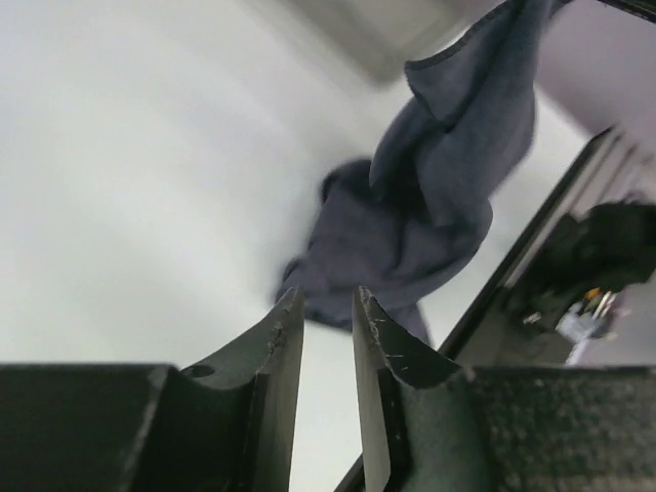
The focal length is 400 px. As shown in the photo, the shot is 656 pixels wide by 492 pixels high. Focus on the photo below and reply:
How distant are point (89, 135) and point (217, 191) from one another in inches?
5.77

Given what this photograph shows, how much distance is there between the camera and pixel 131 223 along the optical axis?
0.417 meters

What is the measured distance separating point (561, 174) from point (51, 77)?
2.194 ft

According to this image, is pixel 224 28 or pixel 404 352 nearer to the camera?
pixel 404 352

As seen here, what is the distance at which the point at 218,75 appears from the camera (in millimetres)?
495

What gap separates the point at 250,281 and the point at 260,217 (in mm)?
73

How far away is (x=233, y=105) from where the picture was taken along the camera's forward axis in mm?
487

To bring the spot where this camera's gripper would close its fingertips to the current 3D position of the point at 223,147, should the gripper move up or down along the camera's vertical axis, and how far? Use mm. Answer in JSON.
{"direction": "up", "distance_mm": 132}

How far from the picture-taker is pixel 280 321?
10.8 cm

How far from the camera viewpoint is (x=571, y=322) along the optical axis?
50.4 centimetres

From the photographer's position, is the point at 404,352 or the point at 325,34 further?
the point at 325,34

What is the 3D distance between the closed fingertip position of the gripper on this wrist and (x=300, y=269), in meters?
0.286

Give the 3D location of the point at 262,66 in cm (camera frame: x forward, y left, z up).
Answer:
(51.5, 8.1, 23.0)

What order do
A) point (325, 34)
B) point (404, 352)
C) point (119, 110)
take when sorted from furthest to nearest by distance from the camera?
1. point (325, 34)
2. point (119, 110)
3. point (404, 352)

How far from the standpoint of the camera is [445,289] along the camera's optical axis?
48.5 cm

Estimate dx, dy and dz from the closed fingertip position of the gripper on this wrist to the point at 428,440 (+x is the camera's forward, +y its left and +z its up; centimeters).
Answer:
(-9.7, -1.5, -0.8)

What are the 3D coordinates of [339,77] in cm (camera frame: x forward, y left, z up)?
(54.0, -1.8, 22.6)

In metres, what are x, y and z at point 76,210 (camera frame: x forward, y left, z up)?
(0.407, 0.253, 0.035)

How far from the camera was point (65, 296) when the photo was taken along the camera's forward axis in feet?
1.251

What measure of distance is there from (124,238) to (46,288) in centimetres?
8.2

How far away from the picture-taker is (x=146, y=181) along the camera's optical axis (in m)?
0.433

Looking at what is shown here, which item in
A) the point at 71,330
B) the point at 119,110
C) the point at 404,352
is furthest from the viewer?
the point at 119,110

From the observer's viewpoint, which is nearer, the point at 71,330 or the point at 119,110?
the point at 71,330

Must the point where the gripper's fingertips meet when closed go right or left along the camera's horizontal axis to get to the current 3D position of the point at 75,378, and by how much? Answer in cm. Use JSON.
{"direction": "left", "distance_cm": 2.0}

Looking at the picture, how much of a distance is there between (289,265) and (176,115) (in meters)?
0.219

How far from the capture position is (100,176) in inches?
16.66

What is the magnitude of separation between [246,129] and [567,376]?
0.486 metres
